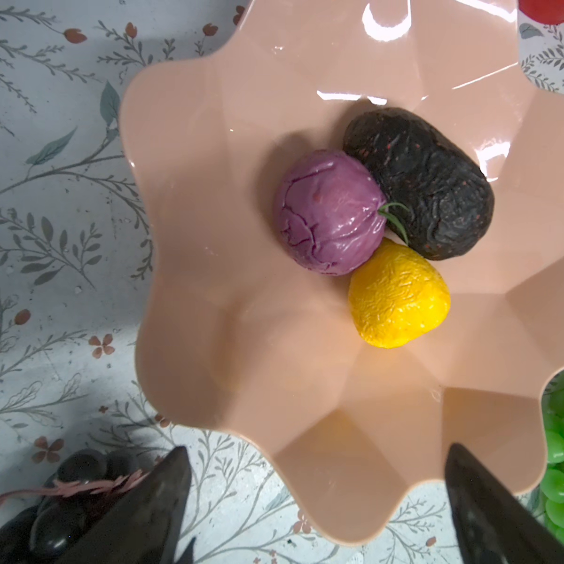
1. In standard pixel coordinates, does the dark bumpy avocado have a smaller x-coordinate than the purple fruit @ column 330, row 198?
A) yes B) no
B)
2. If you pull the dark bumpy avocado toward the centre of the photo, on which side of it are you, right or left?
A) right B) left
B)
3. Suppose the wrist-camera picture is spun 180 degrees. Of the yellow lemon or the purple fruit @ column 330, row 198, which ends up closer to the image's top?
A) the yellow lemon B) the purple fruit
A)
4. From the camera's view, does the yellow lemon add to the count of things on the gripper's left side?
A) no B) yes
A)
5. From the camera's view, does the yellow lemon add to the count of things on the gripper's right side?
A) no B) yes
B)
